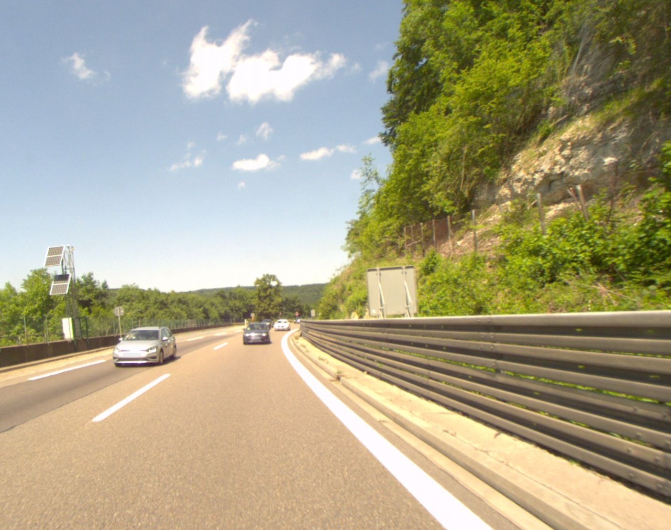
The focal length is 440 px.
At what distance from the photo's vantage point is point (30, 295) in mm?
27724

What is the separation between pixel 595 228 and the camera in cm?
1124

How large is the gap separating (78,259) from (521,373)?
25.6 m

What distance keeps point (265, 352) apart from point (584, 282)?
14.2 metres

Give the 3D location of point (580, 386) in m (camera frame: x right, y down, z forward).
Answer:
(2.03, 1.08, 4.20)

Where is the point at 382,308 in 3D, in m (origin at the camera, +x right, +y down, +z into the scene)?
(1.09, 1.20, 11.94)

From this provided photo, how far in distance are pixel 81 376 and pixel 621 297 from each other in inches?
545

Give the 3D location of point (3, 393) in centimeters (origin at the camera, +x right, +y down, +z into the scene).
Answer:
(-831, 314, 909)

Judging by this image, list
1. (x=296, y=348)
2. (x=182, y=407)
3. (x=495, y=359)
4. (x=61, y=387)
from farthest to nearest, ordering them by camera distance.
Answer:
(x=296, y=348) > (x=61, y=387) > (x=182, y=407) > (x=495, y=359)

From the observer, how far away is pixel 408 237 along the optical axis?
25.8 meters

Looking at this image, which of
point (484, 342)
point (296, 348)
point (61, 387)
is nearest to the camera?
point (484, 342)

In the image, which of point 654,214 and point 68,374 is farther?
point 68,374

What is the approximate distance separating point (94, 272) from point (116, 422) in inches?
2194

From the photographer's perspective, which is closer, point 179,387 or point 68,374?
point 179,387

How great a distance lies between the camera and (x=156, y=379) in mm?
11764

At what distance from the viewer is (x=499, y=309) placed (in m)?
11.2

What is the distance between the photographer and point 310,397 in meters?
8.91

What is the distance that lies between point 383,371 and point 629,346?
20.6 ft

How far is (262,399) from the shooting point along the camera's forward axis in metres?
8.58

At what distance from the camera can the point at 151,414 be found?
7206 mm

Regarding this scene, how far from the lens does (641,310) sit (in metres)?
7.73

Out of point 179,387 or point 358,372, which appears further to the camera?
point 358,372

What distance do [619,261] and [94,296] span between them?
180 ft
